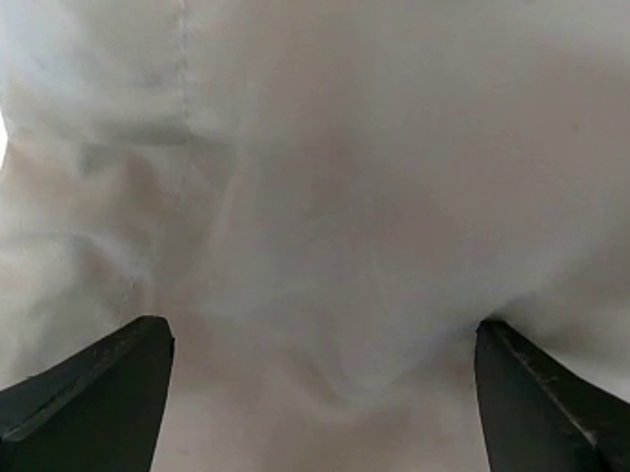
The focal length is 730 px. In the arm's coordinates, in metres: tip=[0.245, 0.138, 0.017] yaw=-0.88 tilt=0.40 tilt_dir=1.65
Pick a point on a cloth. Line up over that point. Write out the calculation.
Cloth: pixel (507, 82)
Where the gripper would land: (324, 326)
Error right in the image ~ 0.029 m
Error up in the image ~ 0.056 m
Image right, in the arm's axes = (cos(yaw), sin(yaw)) = (cos(-0.88), sin(-0.88)) = (0.637, -0.771)
Image up, in the arm's axes = (-sin(yaw), cos(yaw)) = (0.771, 0.637)
Move = error right * image right + error up * image up = 0.029 * (0.637, -0.771) + 0.056 * (0.771, 0.637) = (0.062, 0.013) m
Goal = tip + move = (0.245, 0.138) + (0.062, 0.013) = (0.307, 0.151) m
Length of the move = sqrt(0.062**2 + 0.013**2) = 0.063 m
Already lined up (within 0.02 m)? 0.063 >= 0.02, so no
